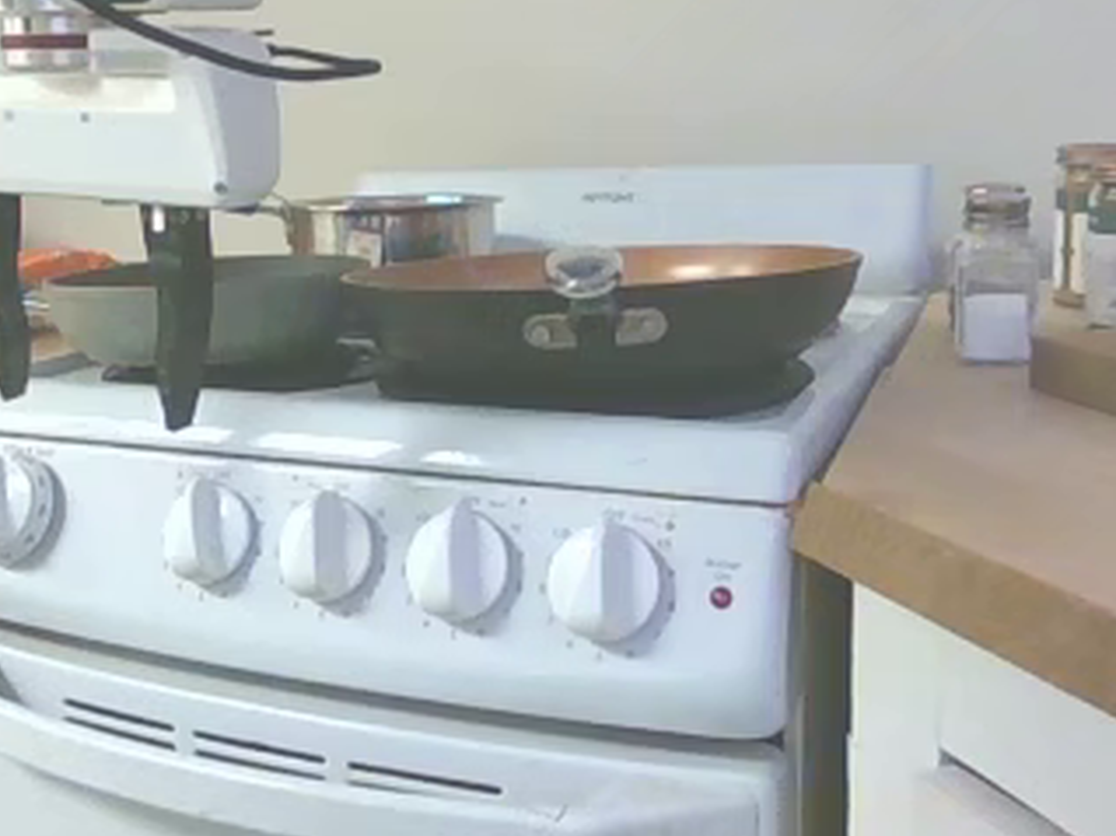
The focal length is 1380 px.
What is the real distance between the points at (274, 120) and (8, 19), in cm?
12.3
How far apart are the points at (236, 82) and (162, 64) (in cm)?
3.5
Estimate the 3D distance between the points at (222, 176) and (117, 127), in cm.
5.8
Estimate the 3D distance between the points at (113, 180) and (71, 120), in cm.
3.3
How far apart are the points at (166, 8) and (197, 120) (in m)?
0.046
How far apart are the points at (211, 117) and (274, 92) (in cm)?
3.8
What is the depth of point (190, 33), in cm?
54.6
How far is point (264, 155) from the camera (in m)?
0.569
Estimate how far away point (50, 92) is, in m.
0.602
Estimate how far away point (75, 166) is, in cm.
59.7
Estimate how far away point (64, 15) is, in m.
0.578
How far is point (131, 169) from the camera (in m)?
0.580
